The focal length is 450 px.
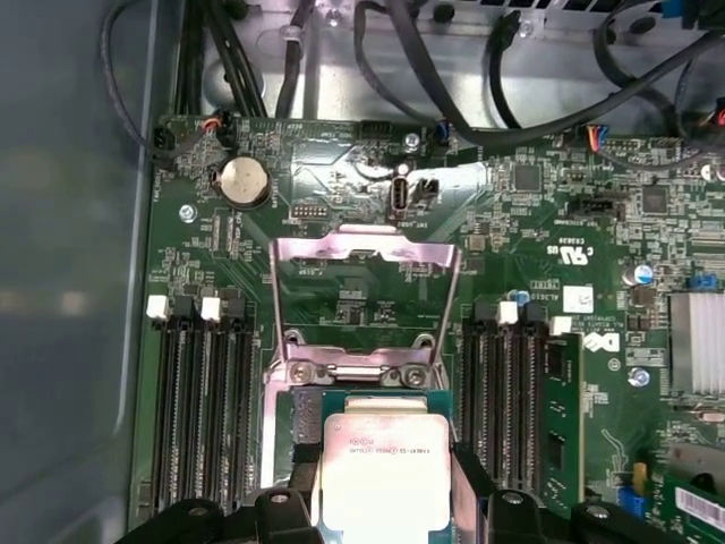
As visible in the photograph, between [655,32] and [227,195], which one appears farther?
[655,32]

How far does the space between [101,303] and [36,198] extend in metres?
0.048

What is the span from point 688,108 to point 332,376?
0.211 metres

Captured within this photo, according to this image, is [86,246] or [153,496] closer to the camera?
[86,246]

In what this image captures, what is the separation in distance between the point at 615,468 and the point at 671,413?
0.034 m

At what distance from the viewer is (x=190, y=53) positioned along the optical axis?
21.2 cm

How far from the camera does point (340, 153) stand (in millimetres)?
195

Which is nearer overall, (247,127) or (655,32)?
(247,127)

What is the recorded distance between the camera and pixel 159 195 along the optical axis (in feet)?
0.626

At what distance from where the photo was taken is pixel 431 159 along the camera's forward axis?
0.645 ft

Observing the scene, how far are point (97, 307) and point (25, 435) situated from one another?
4.8 cm

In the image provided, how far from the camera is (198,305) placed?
18.6cm

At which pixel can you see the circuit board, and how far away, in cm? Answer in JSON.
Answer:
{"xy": [341, 170], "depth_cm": 19.5}

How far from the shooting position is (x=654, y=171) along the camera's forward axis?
0.189m

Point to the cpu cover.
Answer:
[365, 243]

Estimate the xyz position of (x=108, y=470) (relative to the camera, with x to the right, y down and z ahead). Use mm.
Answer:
(-94, 73, 166)

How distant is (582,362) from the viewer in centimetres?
15.8

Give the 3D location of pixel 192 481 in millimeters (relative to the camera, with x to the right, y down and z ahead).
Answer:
(-68, 82, 179)

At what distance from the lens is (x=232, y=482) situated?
18.0 centimetres
